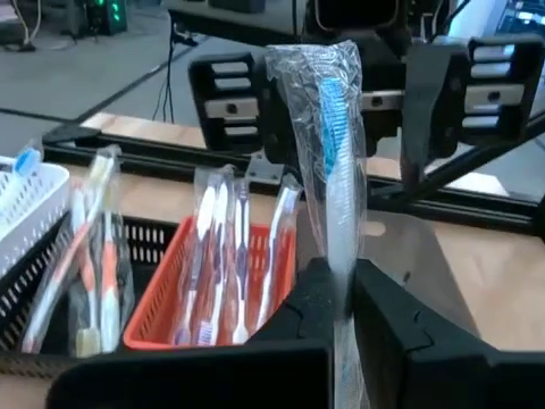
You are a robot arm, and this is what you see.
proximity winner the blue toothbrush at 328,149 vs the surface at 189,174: blue toothbrush at 328,149
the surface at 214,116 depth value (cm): 21.5
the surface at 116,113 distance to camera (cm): 264.4
